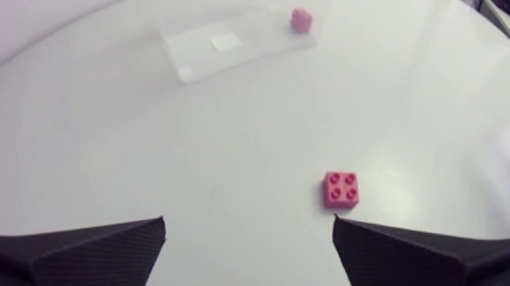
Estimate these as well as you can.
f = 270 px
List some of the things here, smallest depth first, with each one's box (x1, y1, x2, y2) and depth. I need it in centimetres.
pink toy brick: [323, 172, 359, 208]; 24.7 cm
pink toy brick: [291, 8, 313, 34]; 34.7 cm

